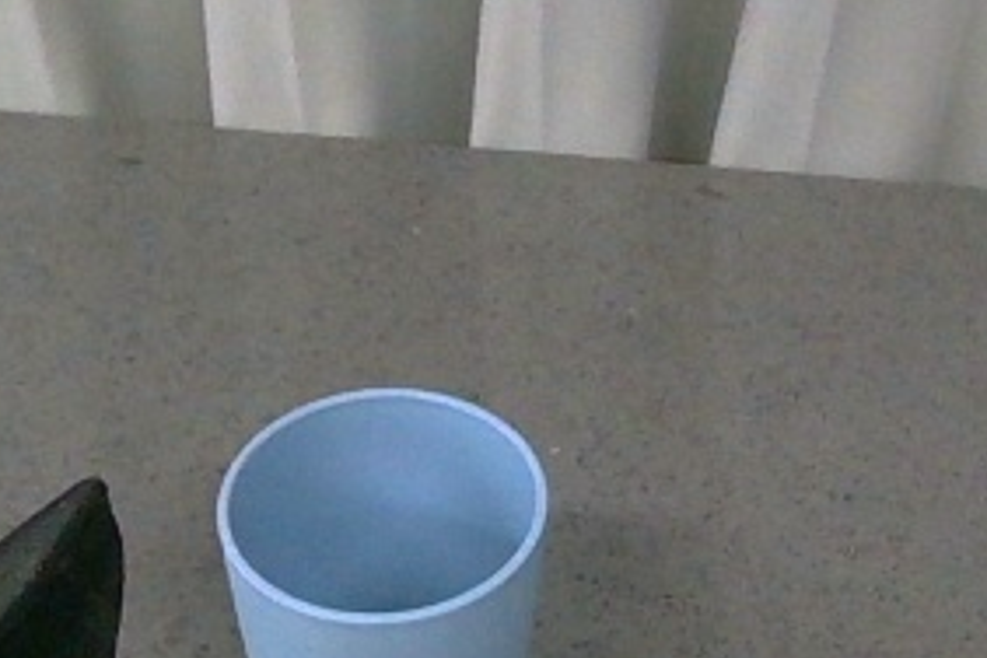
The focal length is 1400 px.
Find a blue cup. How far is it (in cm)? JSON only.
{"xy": [376, 509], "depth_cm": 38.3}
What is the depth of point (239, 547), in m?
0.324
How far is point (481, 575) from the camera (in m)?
0.387
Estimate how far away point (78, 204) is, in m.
0.653
